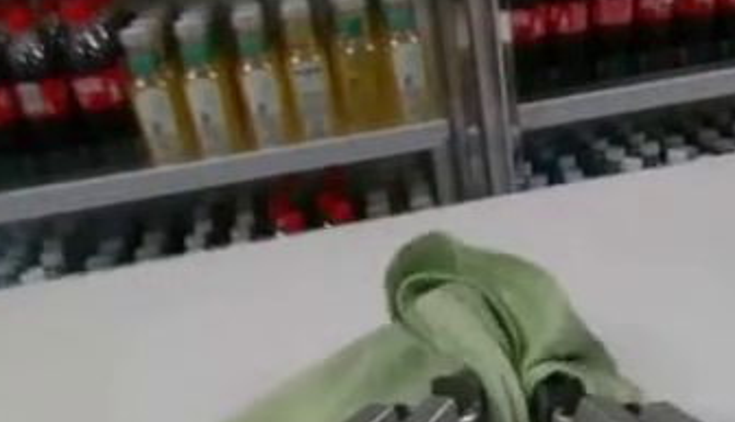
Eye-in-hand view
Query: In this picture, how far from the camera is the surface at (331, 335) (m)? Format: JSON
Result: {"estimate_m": 0.413}
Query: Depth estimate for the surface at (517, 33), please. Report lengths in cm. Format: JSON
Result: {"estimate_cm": 106.1}
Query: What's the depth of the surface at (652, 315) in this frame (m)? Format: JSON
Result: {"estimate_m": 0.372}
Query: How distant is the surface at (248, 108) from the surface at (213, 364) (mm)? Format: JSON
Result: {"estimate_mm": 711}
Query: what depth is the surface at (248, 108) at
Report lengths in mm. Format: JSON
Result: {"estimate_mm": 1072}
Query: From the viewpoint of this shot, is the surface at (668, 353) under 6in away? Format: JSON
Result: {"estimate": false}
